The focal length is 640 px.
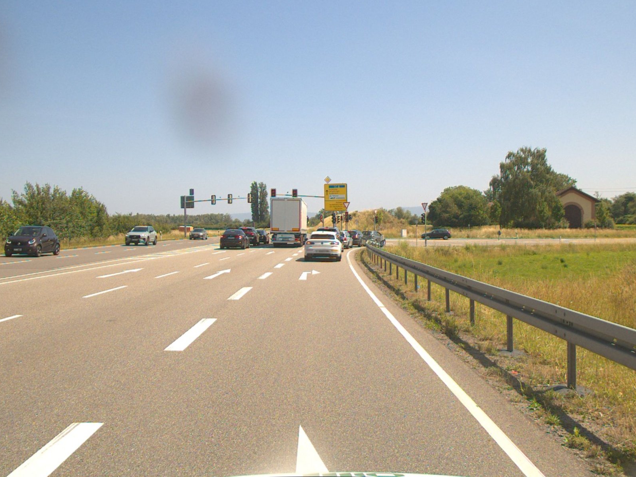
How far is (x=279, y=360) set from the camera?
25.1 ft

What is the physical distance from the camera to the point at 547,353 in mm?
8219

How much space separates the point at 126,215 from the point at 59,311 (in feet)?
210

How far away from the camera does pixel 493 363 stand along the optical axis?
7.71 m

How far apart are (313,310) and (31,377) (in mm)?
6353

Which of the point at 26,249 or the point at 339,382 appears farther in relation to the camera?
the point at 26,249

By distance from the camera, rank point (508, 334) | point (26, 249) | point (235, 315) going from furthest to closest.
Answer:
point (26, 249) → point (235, 315) → point (508, 334)

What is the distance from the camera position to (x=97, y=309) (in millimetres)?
12372

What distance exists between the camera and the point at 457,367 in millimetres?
7313

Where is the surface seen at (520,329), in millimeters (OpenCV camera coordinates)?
(3215, 1377, 10164)

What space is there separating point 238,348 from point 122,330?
8.09 ft

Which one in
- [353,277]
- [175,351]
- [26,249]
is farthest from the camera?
[26,249]

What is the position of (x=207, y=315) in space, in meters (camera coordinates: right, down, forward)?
(-1.97, 1.32, 11.49)

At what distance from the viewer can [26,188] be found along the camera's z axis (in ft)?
164

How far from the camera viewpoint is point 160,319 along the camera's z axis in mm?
10955

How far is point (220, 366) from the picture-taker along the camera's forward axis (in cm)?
725

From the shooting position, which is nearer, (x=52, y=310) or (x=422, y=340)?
(x=422, y=340)

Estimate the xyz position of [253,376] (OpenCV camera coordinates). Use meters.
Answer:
(-0.69, 1.39, 6.80)

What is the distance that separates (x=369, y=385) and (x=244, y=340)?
2.88 m

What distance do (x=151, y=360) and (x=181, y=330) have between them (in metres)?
2.22

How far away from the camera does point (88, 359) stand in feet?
25.1

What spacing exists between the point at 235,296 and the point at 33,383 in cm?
831
